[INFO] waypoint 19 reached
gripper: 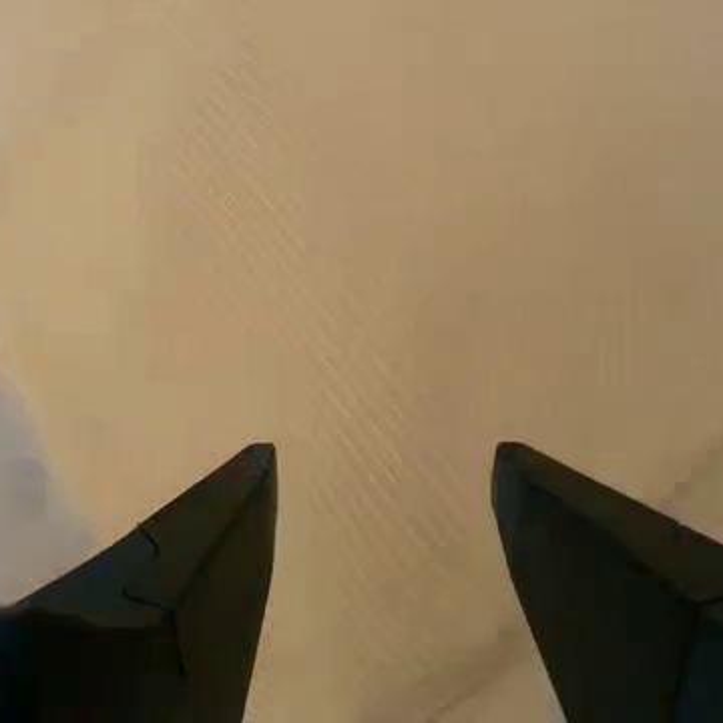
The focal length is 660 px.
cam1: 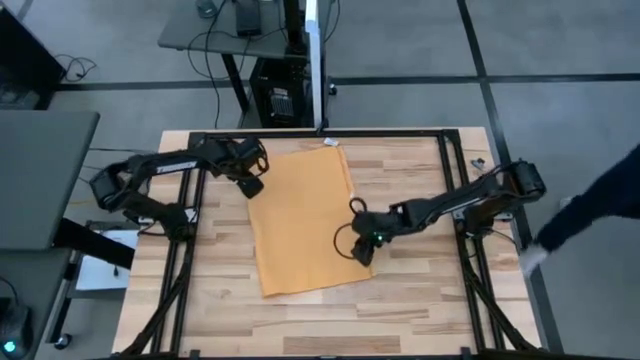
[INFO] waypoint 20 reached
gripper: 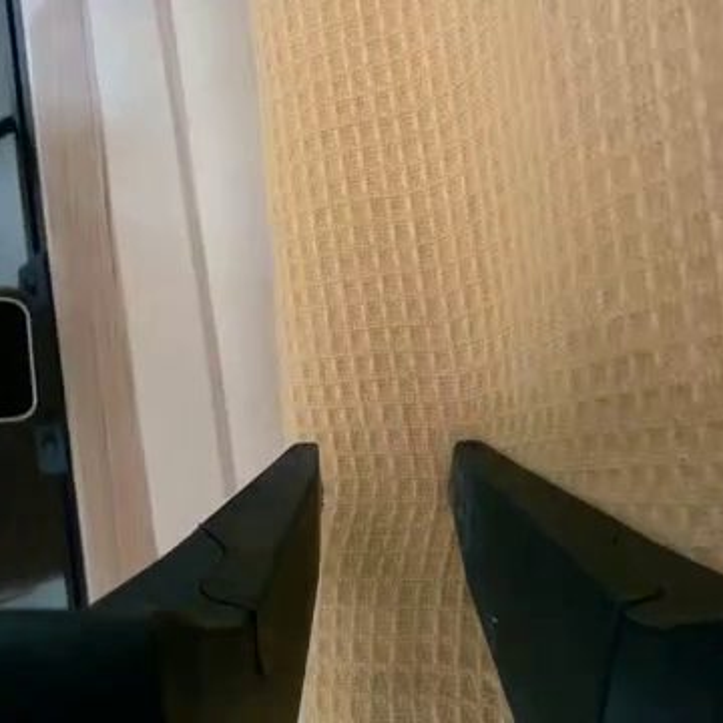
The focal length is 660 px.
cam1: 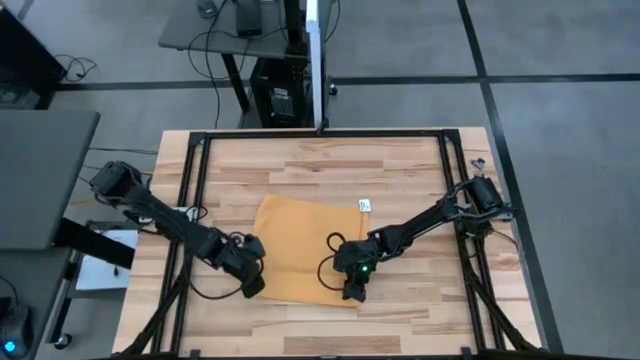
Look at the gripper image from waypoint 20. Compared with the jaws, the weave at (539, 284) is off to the right.
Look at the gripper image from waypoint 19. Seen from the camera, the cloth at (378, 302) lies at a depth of 16.2 centimeters.
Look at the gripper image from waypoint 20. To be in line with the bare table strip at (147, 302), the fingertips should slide 6.6 centimeters left.
